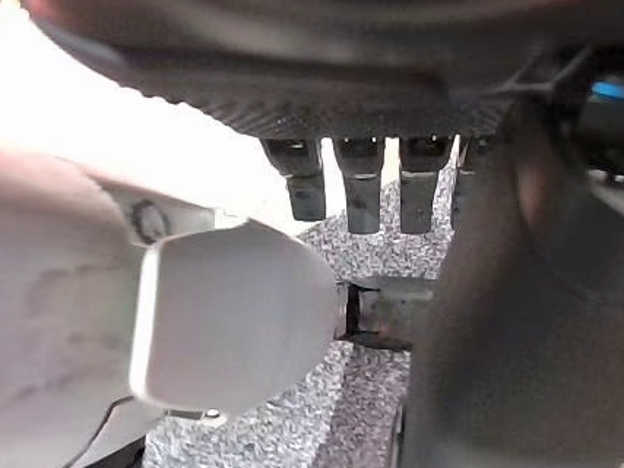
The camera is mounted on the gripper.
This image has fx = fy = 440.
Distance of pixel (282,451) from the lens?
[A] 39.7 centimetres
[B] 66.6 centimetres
A
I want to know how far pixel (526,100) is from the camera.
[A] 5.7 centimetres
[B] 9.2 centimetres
A
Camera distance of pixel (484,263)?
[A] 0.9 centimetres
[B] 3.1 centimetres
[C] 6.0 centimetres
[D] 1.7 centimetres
C
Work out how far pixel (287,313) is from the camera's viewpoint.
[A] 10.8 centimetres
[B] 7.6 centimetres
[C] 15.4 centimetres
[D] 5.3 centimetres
C
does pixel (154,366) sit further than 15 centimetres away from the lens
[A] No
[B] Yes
A
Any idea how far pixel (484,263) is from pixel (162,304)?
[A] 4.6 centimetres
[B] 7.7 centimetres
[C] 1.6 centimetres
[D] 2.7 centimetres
B
